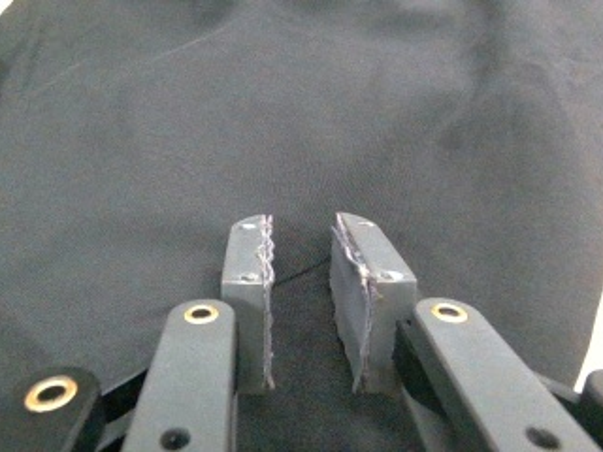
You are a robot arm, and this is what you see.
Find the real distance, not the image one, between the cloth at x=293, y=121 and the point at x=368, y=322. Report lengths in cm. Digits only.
9.8
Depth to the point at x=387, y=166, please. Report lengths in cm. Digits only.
13.3
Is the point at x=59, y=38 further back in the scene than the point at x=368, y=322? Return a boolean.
True
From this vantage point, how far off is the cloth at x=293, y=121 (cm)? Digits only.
15.5
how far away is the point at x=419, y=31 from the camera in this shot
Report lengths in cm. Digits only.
17.6
